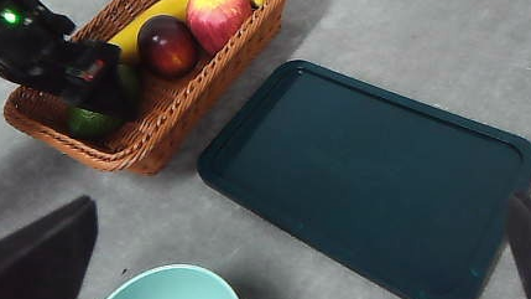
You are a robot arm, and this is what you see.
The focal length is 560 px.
Q1. Does the end effector need a leftward or rightward shift to align with the dark teal rectangular tray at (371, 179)?
A1. right

Q2. Along the gripper's pointing direction, would the dark teal rectangular tray lie beyond a 20 centimetres advance? (Y/N)
A2. Y

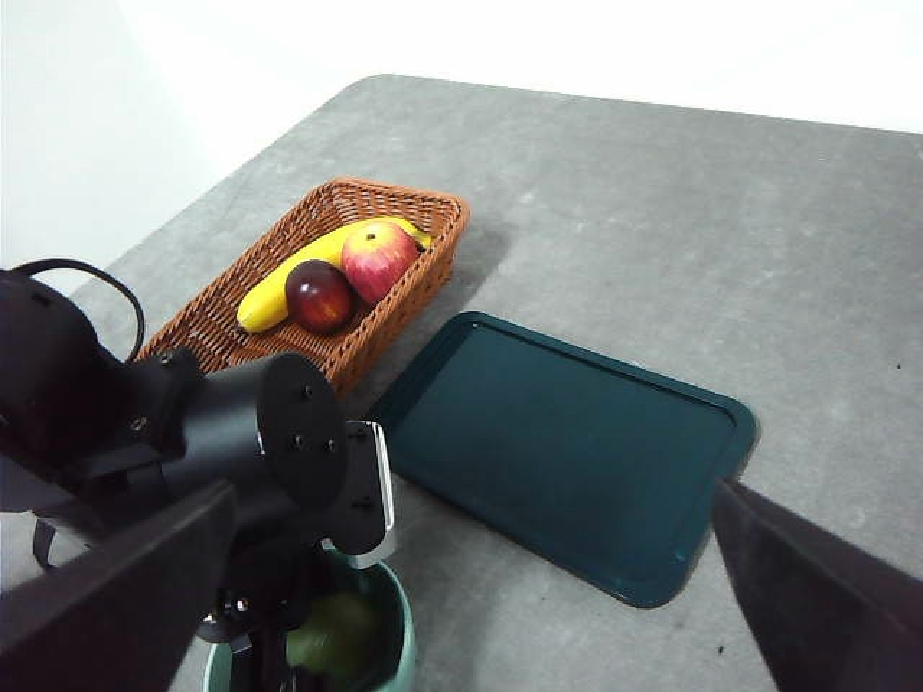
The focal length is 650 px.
Q3. Does the end effector need a leftward or rightward shift to align with the avocado?
A3. left

Q4. Along the gripper's pointing direction, would the avocado lie beyond a 30 centimetres advance? (Y/N)
A4. N

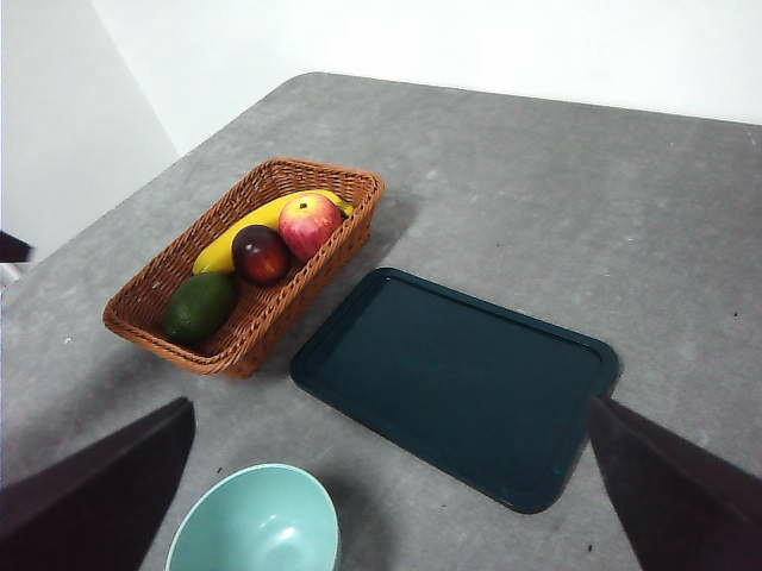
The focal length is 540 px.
Q5. Does the end effector need a leftward or rightward shift to align with the basket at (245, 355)?
A5. left

Q6. Along the gripper's pointing direction, would the dark flat tray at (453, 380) lie beyond a 20 centimetres advance? (Y/N)
A6. Y

